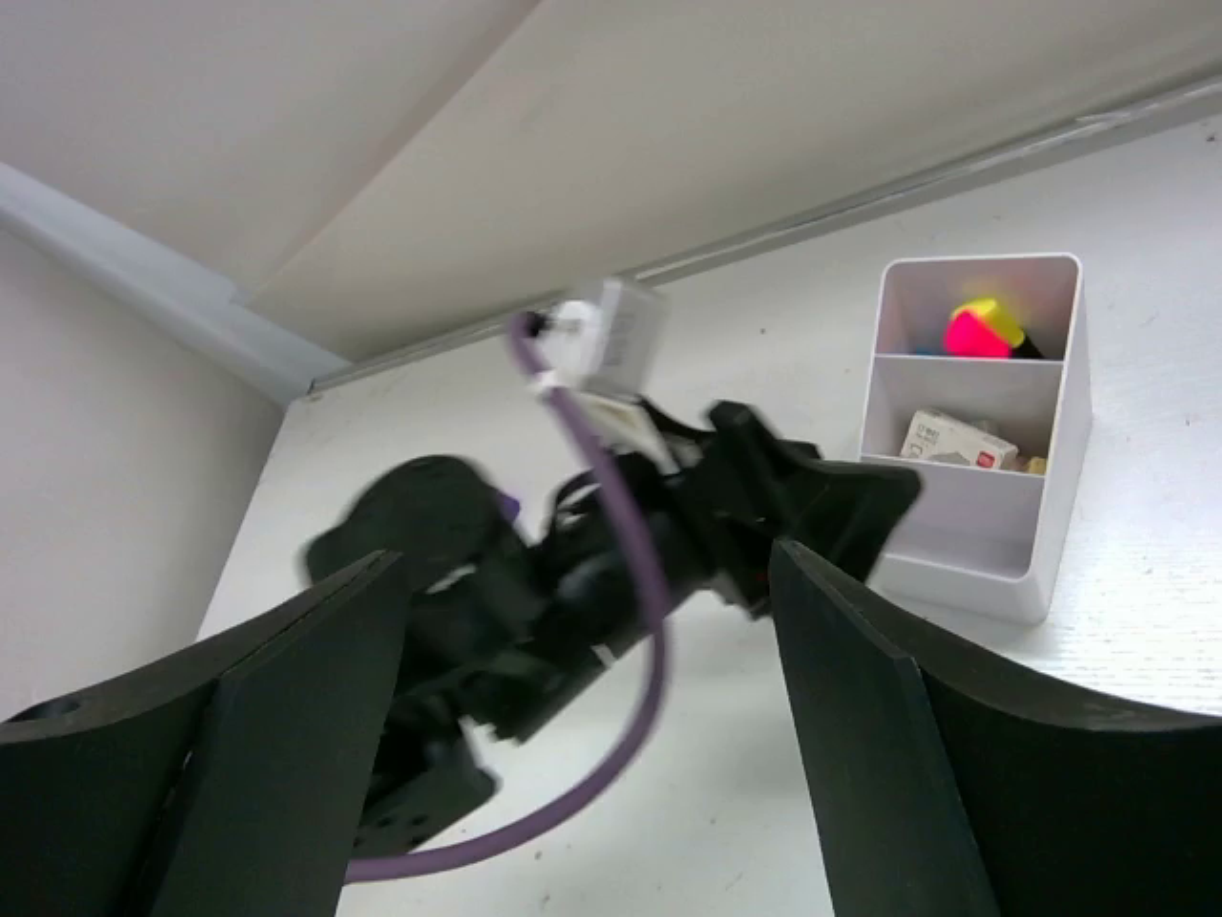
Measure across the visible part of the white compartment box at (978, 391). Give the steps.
Physical span ≈ 19.1 cm
Edge pixels: (958, 608), (992, 256)
Apparent span = sqrt((992 - 958)^2 + (608 - 256)^2) = 354 px
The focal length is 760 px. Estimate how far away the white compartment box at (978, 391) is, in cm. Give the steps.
Depth = focal length * physical span / apparent span = 760 * 19.1 / 354 = 41.0 cm
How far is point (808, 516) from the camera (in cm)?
29.2
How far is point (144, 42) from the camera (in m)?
0.617
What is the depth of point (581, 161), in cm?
65.6
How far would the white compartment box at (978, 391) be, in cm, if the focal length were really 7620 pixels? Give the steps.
Depth = focal length * physical span / apparent span = 7620 * 19.1 / 354 = 411.1 cm
